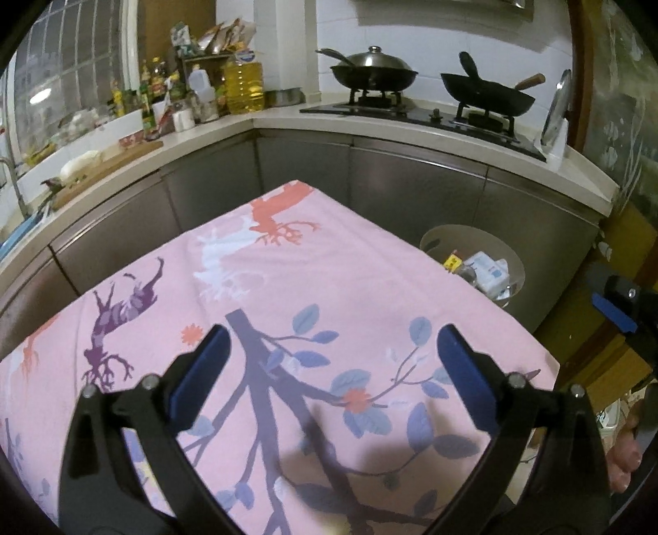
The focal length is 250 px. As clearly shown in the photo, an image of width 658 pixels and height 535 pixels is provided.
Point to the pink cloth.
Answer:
[287, 288]

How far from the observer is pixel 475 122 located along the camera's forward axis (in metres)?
0.62

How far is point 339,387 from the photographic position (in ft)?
0.75

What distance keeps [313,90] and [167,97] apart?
71.0 cm

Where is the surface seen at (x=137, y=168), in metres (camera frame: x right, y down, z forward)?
(-0.499, -0.238, 0.476)

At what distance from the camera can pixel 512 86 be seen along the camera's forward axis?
2.114 ft

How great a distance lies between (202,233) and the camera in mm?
419

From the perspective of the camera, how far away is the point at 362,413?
0.21m

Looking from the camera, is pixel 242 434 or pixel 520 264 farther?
pixel 520 264

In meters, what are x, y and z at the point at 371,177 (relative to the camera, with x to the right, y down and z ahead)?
(0.109, -0.236, 0.684)

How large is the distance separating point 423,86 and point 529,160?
2.223 feet

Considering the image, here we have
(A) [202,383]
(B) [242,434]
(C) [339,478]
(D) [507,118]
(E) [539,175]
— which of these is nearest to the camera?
(A) [202,383]

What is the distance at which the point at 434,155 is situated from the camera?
1.827 ft

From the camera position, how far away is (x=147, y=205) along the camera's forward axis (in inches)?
21.55

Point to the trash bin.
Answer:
(473, 264)

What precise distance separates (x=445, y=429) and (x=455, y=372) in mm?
164

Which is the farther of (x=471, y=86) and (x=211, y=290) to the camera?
(x=471, y=86)

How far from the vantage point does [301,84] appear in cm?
102.6

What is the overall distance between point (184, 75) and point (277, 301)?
1102 mm
